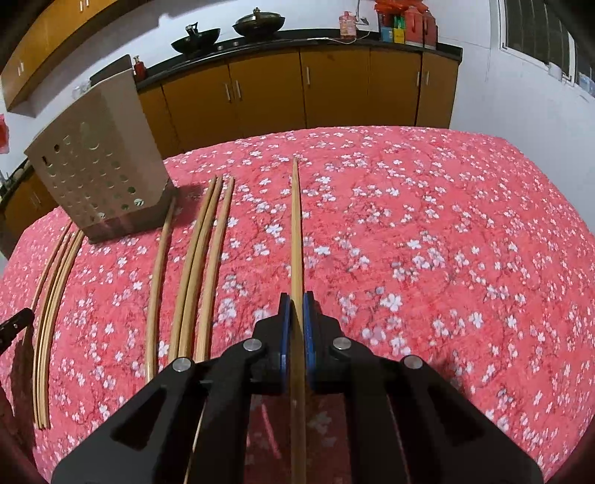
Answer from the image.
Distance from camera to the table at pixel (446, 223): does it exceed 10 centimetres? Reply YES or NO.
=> YES
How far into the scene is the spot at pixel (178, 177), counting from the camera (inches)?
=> Roughly 9.7 inches from the viewpoint.
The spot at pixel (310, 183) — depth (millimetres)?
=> Roughly 211 millimetres.
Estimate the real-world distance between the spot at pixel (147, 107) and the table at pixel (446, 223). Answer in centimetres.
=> Roughly 143.8 centimetres in a straight line.
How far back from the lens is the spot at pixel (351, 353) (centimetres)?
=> About 7.4 centimetres.
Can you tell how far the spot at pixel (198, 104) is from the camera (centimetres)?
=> 101.6 centimetres, roughly.
